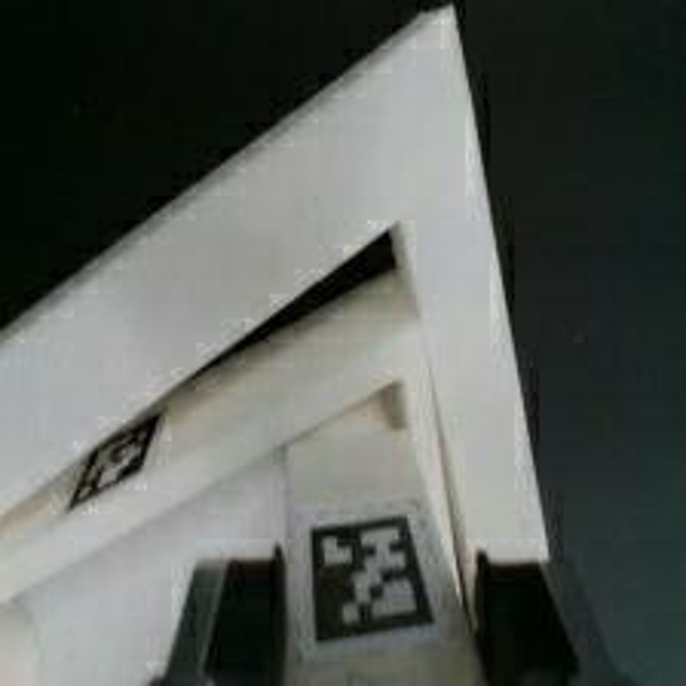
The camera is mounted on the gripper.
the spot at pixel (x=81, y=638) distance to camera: 0.15 m
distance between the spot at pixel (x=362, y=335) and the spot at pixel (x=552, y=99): 0.07 m
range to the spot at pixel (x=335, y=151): 0.11 m
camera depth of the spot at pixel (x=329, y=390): 0.12 m
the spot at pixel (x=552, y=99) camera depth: 0.14 m
